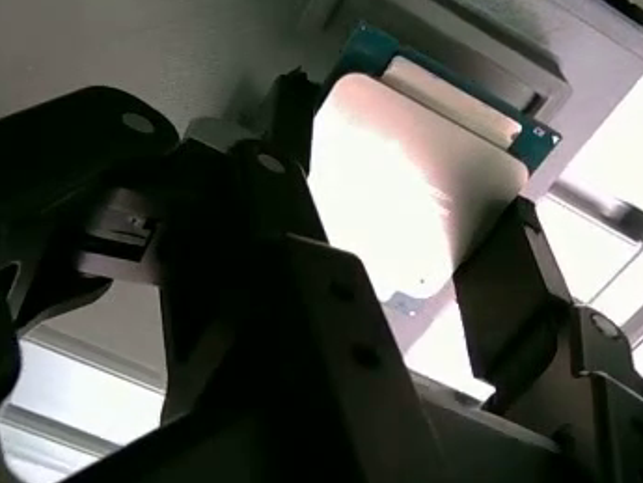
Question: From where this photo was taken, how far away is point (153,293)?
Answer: about 20.5 centimeters

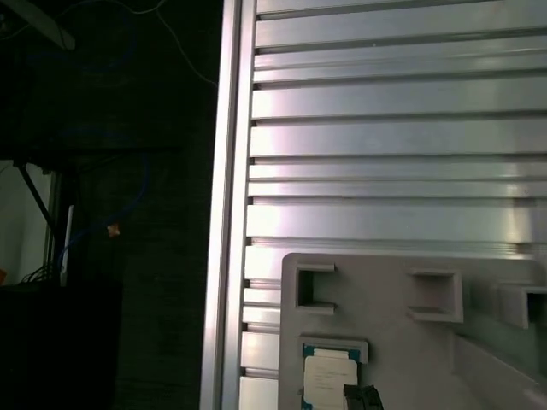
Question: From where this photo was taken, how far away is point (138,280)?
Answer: about 121.5 centimeters

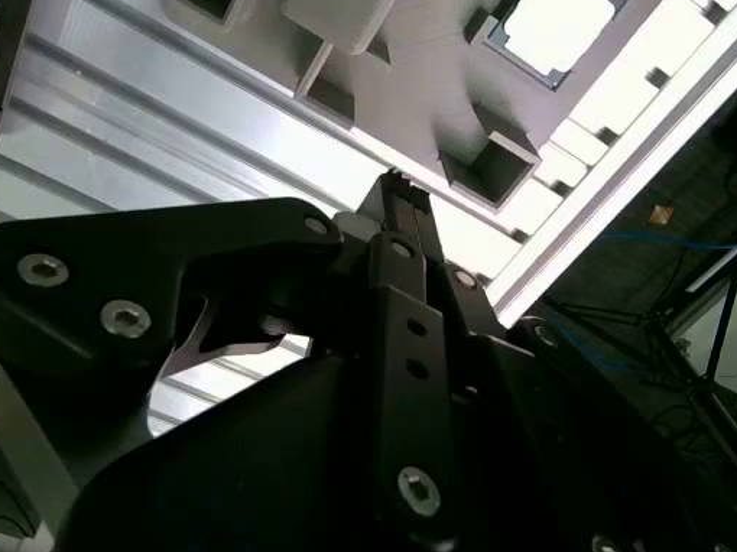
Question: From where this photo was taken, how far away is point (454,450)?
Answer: about 7.7 centimeters

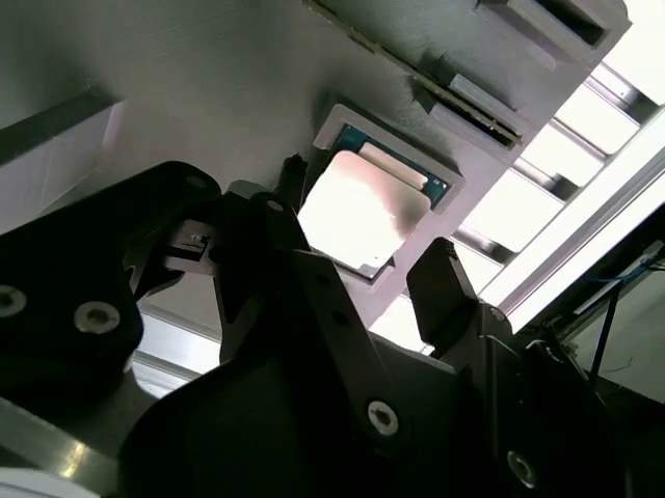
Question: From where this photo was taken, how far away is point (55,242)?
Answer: about 7.5 centimeters

